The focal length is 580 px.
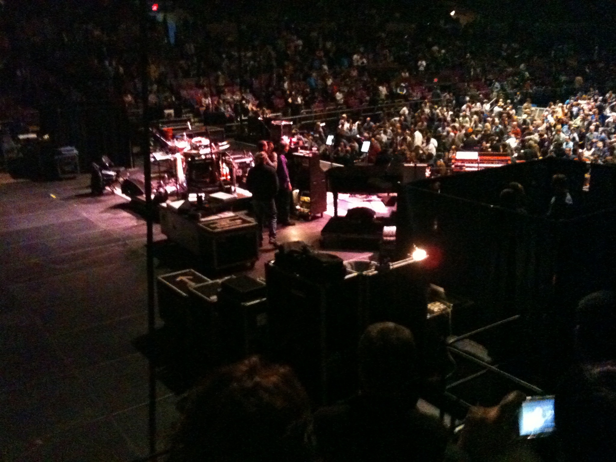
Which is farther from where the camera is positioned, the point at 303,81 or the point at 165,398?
the point at 303,81

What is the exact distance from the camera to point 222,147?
10.5m

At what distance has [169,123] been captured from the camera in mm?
12617

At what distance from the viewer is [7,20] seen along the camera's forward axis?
1692 cm

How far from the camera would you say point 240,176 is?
36.6ft

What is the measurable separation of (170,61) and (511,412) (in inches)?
729

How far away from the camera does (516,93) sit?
2566 centimetres

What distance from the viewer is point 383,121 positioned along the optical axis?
17.5 metres

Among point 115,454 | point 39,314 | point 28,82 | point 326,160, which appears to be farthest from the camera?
point 28,82

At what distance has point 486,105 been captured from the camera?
2006cm

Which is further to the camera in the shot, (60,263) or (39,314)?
(60,263)

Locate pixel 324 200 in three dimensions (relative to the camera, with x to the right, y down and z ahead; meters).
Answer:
(0.27, -0.52, 9.91)

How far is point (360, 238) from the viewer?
8258 mm

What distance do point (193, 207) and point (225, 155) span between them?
2462mm

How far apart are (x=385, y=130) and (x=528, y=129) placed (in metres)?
3.70

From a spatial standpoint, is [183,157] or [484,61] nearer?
[183,157]

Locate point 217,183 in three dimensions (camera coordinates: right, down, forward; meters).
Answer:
(-1.51, -0.79, 9.78)

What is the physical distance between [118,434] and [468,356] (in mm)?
2466

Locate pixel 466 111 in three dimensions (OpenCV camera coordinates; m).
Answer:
(5.01, -3.77, 18.48)

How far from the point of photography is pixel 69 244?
8.60 m

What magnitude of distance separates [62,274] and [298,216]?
12.9 feet

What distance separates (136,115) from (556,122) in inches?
450

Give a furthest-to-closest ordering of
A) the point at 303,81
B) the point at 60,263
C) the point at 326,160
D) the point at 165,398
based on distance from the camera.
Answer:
the point at 303,81
the point at 326,160
the point at 60,263
the point at 165,398
